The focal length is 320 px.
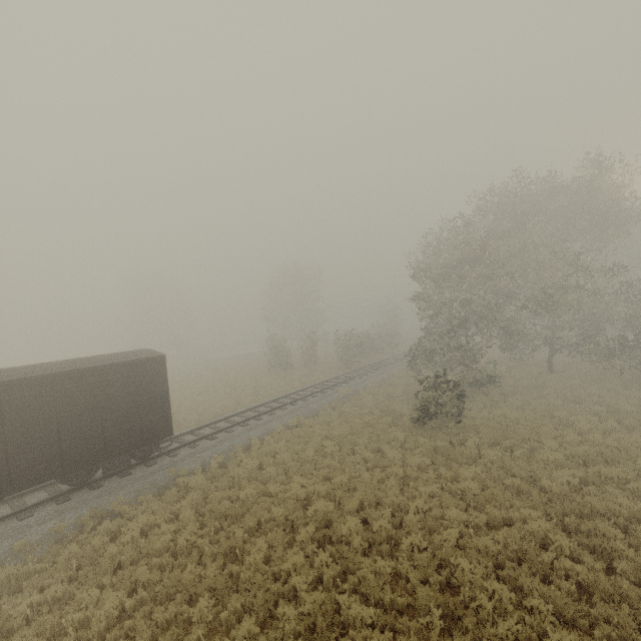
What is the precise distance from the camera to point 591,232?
21.4 meters

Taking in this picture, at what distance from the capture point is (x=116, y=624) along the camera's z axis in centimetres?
742

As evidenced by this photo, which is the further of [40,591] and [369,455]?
[369,455]

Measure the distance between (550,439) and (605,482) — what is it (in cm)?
307

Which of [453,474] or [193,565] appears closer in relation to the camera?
[193,565]

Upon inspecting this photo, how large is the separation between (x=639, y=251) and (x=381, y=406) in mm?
30585

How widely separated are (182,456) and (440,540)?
11.4m

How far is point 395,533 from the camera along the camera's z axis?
8922 mm

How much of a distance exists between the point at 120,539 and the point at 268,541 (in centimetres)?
469

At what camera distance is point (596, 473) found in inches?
428

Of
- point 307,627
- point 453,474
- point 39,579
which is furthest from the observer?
point 453,474

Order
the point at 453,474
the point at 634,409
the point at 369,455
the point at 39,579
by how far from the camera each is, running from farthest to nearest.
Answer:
1. the point at 634,409
2. the point at 369,455
3. the point at 453,474
4. the point at 39,579

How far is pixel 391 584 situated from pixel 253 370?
1268 inches

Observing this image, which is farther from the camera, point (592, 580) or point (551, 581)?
point (551, 581)

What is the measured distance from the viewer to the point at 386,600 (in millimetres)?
6988

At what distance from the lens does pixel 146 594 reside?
25.6ft

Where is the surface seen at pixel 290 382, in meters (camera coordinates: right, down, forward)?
(-2.79, 5.81, 30.25)

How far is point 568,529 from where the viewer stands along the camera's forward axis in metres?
9.02

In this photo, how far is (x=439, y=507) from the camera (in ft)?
34.5

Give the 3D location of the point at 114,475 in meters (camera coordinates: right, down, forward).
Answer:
(-8.54, 6.42, 13.30)

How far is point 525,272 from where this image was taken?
839 inches
